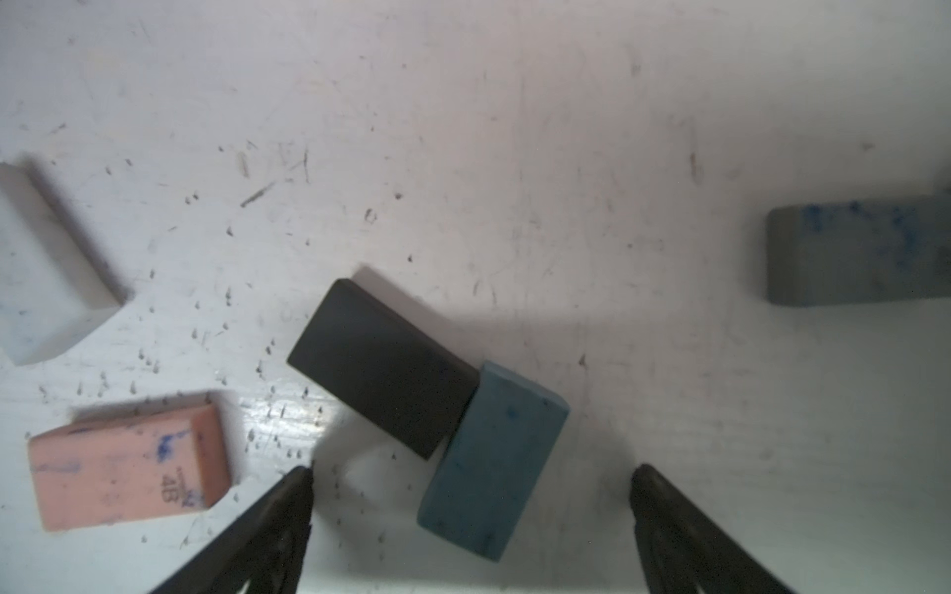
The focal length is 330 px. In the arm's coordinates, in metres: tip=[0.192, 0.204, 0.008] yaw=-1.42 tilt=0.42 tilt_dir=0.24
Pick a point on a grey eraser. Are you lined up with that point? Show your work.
Grey eraser: at (850, 257)
Where the gripper would land: (474, 484)
Error right in the image ≈ 0.096 m
Error up in the image ≈ 0.059 m
Image right, in the arm's axes = (cos(yaw), sin(yaw)) = (cos(-1.42), sin(-1.42)) = (0.150, -0.989)
Image up, in the arm's axes = (-sin(yaw), cos(yaw)) = (0.989, 0.150)
Move = error right × image right + error up × image up = 0.096 × (0.150, -0.989) + 0.059 × (0.989, 0.150) = (0.073, -0.086) m
Target = tip + move = (0.192, 0.204) + (0.073, -0.086) = (0.265, 0.118) m
Distance to move = √(0.073² + (-0.086)²) = 0.113 m
Lined up (within 0.02 m)? 0.113 ≥ 0.02, so no
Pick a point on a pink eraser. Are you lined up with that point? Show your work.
Pink eraser: at (124, 473)
Where the gripper would land: (474, 484)
Error right in the image ≈ -0.091 m
Error up in the image ≈ 0.006 m
Image right, in the arm's axes = (cos(yaw), sin(yaw)) = (cos(-1.42), sin(-1.42)) = (0.150, -0.989)
Image up, in the arm's axes = (-sin(yaw), cos(yaw)) = (0.989, 0.150)
Move = error right × image right + error up × image up = -0.091 × (0.150, -0.989) + 0.006 × (0.989, 0.150) = (-0.008, 0.091) m
Target = tip + move = (0.192, 0.204) + (-0.008, 0.091) = (0.184, 0.295) m
Distance to move = √((-0.008)² + 0.091²) = 0.091 m
Lined up (within 0.02 m)? 0.091 ≥ 0.02, so no
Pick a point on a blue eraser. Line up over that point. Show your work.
Blue eraser: at (489, 463)
Where the gripper would land: (474, 484)
Error right in the image ≈ 0.004 m
Error up in the image ≈ 0.009 m
Image right, in the arm's axes = (cos(yaw), sin(yaw)) = (cos(-1.42), sin(-1.42)) = (0.150, -0.989)
Image up, in the arm's axes = (-sin(yaw), cos(yaw)) = (0.989, 0.150)
Move = error right × image right + error up × image up = 0.004 × (0.150, -0.989) + 0.009 × (0.989, 0.150) = (0.010, -0.003) m
Target = tip + move = (0.192, 0.204) + (0.010, -0.003) = (0.202, 0.201) m
Distance to move = √(0.010² + (-0.003)²) = 0.010 m
Lined up to begin with (within 0.02 m)? 0.010 < 0.02, so yes
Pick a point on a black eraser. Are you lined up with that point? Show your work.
Black eraser: at (381, 365)
Where the gripper would land: (474, 484)
Error right in the image ≈ -0.024 m
Error up in the image ≈ 0.033 m
Image right, in the arm's axes = (cos(yaw), sin(yaw)) = (cos(-1.42), sin(-1.42)) = (0.150, -0.989)
Image up, in the arm's axes = (-sin(yaw), cos(yaw)) = (0.989, 0.150)
Move = error right × image right + error up × image up = -0.024 × (0.150, -0.989) + 0.033 × (0.989, 0.150) = (0.029, 0.029) m
Target = tip + move = (0.192, 0.204) + (0.029, 0.029) = (0.221, 0.233) m
Distance to move = √(0.029² + 0.029²) = 0.041 m
Lined up (within 0.02 m)? 0.041 ≥ 0.02, so no
